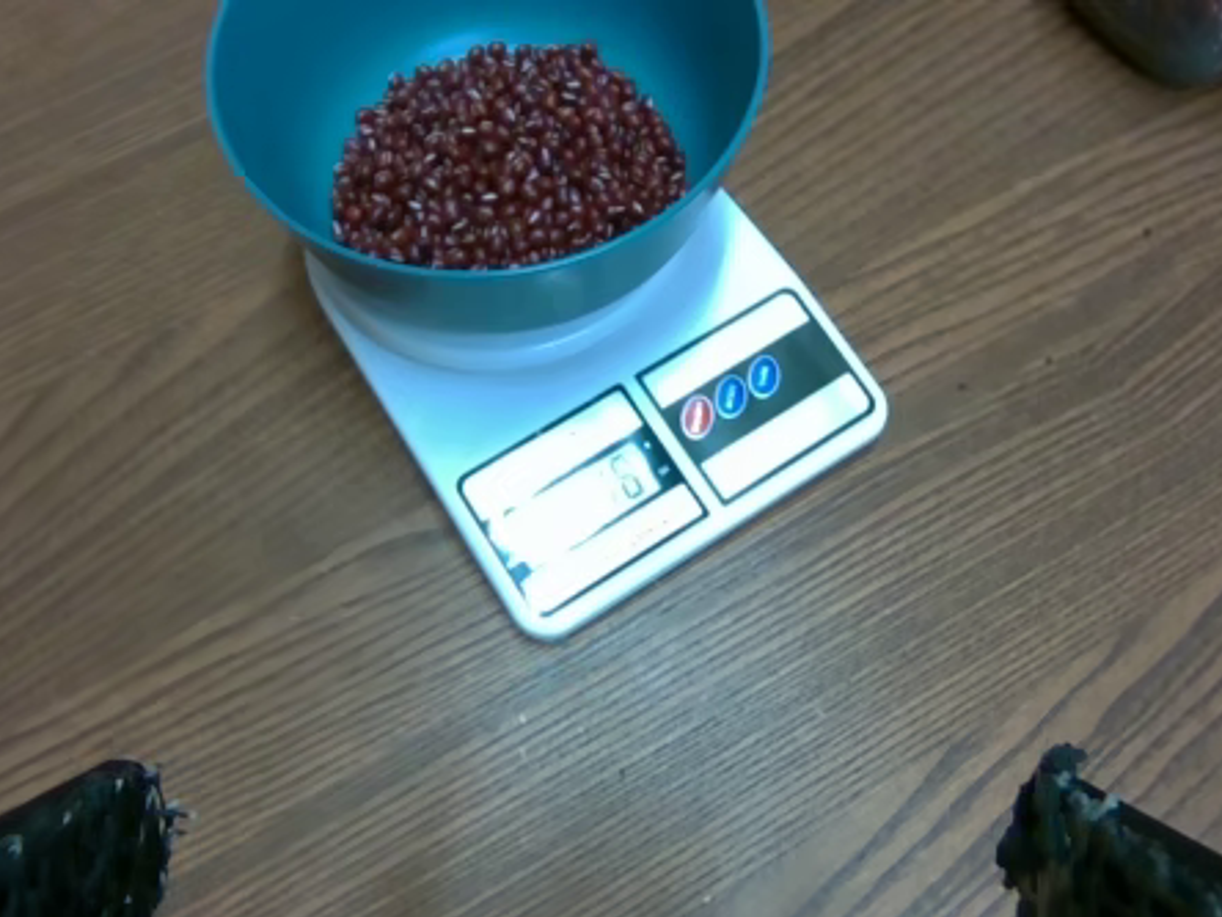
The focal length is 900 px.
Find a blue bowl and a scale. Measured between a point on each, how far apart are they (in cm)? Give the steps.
Blue bowl: at (306, 56), depth ≈ 29.7 cm
Scale: at (612, 430), depth ≈ 30.9 cm
Difference across the image ≈ 16.1 cm
Depth difference = 30.9 − 29.7 = 1.2 cm
Distance = √(difference across the image² + depth difference²) = √(16.1² + 1.2²) = 16.1 cm
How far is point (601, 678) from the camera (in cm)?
30.0
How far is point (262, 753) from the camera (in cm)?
29.3
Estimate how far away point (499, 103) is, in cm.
32.3
